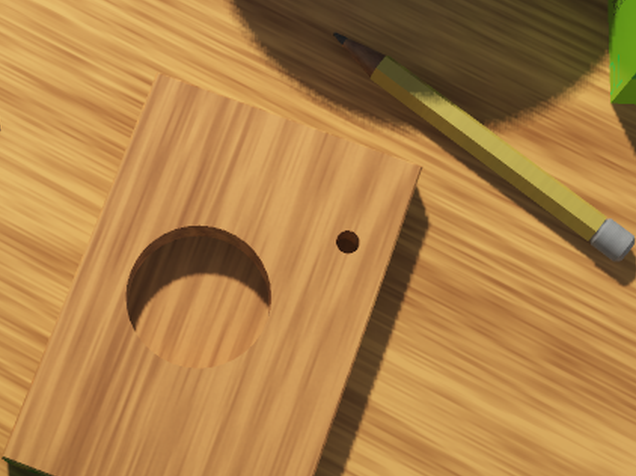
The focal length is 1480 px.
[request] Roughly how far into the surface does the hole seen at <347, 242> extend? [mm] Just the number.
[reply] 8
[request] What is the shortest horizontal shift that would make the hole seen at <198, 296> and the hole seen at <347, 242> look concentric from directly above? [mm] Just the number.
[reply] 36
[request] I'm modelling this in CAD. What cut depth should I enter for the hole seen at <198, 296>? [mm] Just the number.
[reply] 10
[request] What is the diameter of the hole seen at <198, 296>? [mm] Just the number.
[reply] 33
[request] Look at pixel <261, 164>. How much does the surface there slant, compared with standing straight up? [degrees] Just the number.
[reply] 90
